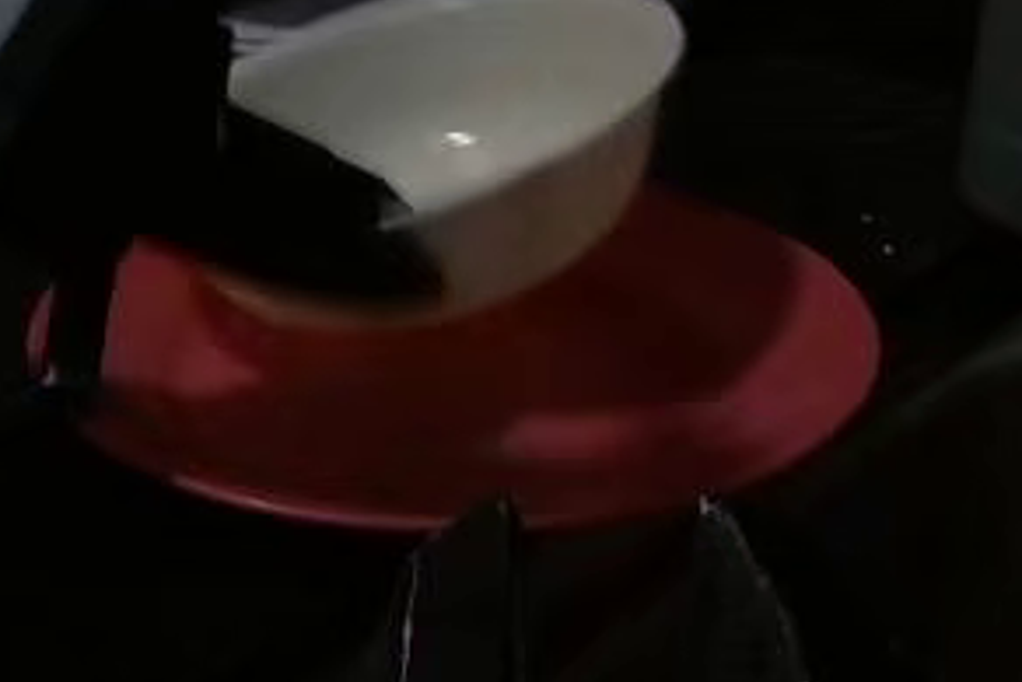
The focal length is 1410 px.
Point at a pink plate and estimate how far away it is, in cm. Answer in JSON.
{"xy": [680, 365], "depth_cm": 35.5}
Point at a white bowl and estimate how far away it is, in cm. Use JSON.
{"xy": [491, 99], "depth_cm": 38.1}
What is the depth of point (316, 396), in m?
0.341
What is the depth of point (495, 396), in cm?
34.3
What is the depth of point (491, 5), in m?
0.378
